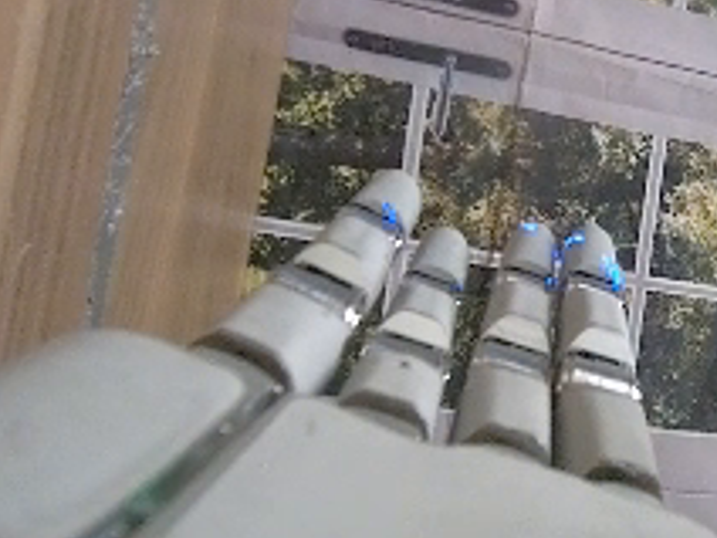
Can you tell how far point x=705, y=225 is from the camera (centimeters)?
59.4cm.

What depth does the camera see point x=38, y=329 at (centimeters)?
32.7cm.

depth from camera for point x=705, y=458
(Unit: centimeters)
60.9cm.

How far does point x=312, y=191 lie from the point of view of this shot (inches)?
24.6in.

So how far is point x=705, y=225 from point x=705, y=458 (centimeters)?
19.2cm.

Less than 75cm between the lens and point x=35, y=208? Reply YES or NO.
YES.

